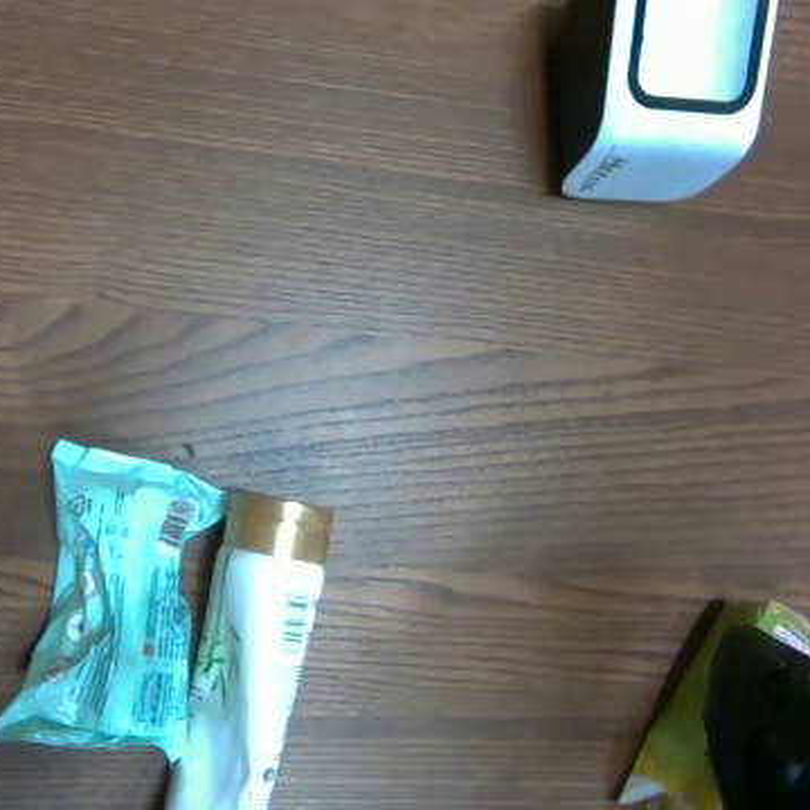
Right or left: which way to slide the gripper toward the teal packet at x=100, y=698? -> left
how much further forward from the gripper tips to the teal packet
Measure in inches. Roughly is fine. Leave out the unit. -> 6
